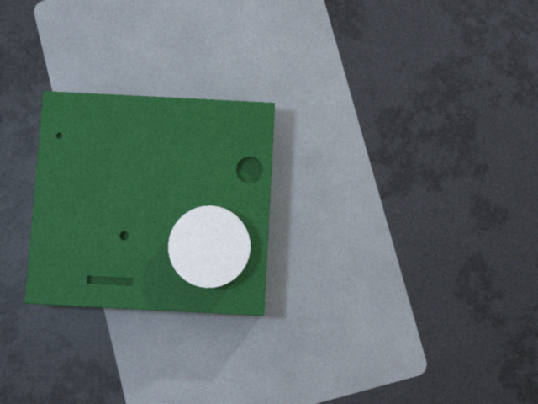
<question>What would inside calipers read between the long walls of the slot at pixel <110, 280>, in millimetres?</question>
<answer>5</answer>
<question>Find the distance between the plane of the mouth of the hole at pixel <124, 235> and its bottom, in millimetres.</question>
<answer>6</answer>
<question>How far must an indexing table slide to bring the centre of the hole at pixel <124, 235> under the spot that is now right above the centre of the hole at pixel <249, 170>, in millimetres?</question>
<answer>97</answer>
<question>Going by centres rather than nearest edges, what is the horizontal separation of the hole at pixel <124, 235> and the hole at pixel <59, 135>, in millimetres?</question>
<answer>84</answer>
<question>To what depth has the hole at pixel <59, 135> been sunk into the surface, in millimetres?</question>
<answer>4</answer>
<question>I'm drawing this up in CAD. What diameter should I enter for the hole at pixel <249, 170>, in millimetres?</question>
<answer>19</answer>
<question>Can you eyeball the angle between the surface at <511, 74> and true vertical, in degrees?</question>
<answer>90</answer>
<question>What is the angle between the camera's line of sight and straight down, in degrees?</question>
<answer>6</answer>
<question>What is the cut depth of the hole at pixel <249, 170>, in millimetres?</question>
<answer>6</answer>
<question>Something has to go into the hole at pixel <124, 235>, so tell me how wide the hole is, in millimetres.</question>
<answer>6</answer>
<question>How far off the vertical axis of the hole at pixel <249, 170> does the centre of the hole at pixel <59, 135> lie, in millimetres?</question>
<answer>135</answer>
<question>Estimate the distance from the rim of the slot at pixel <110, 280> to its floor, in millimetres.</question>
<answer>5</answer>
